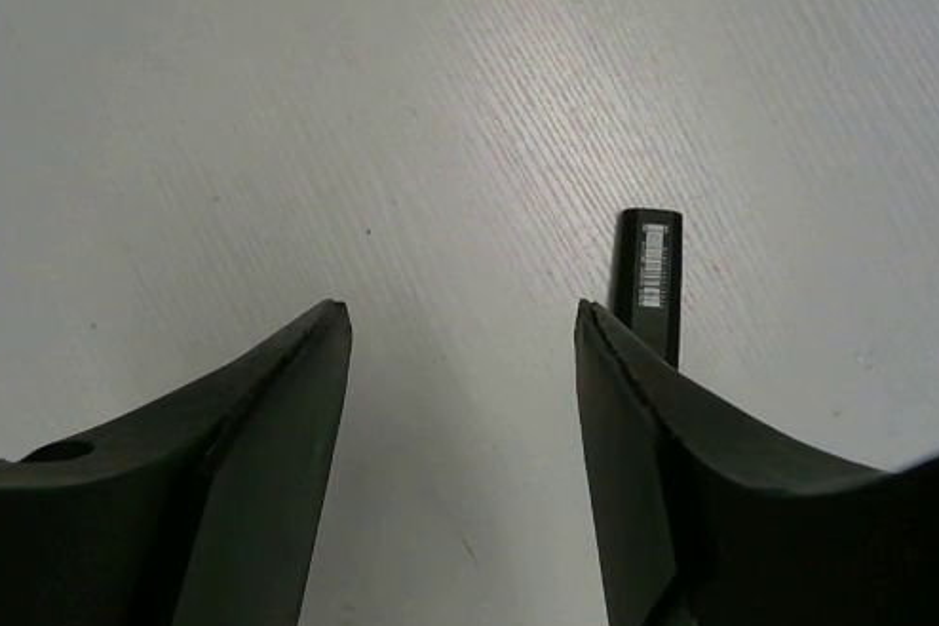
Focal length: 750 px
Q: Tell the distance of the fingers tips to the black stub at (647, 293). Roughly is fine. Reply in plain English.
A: I estimate 15 centimeters.
